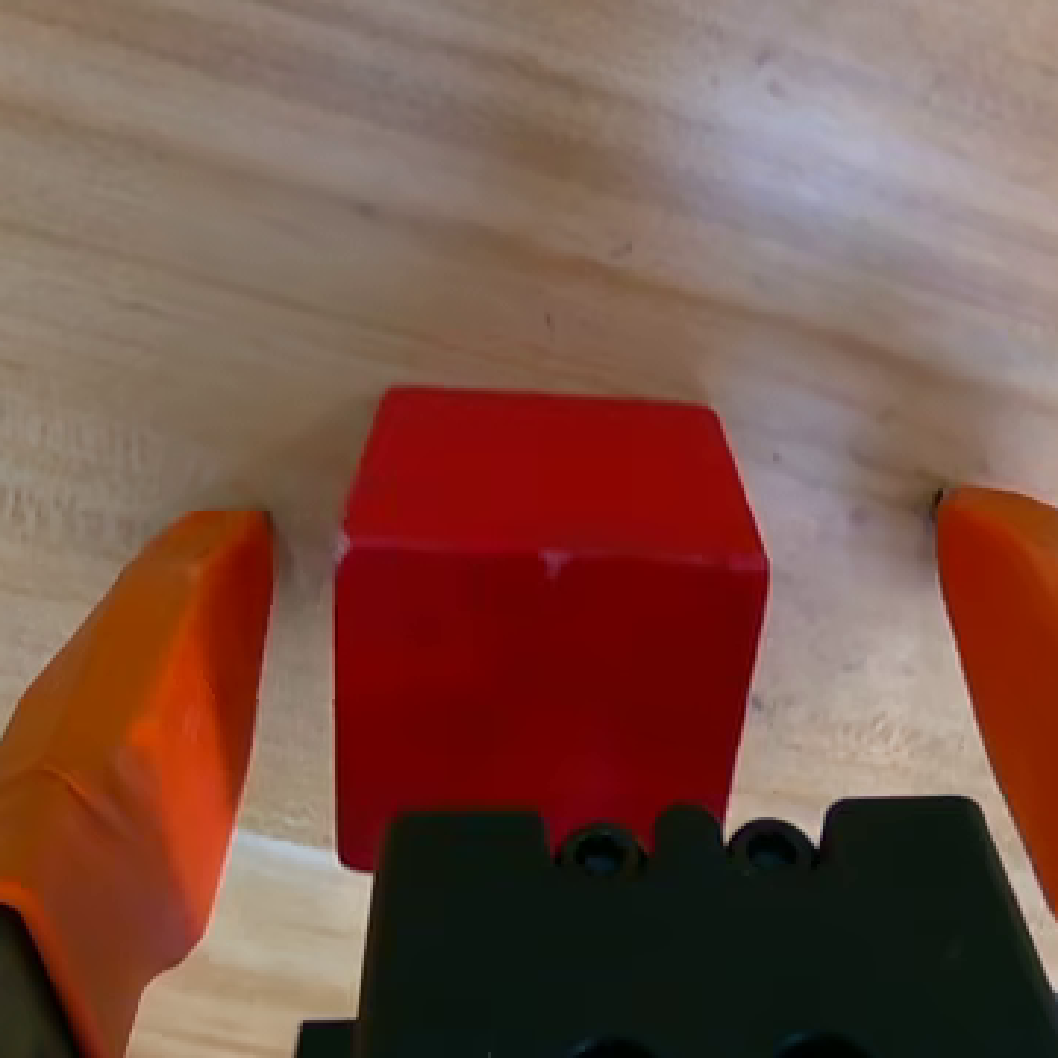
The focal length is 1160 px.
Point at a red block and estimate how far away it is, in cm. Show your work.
Position in the image: (553, 559)
Edge pixels: (336, 628), (759, 628)
Apparent size = 759 - 336 = 423 px
Real size ≈ 3.9 cm
Distance = focal length · real size / apparent size = 1160 · 3.9 / 423 = 10.7 cm
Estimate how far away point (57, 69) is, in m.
0.124
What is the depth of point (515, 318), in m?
0.137
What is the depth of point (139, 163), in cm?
12.9
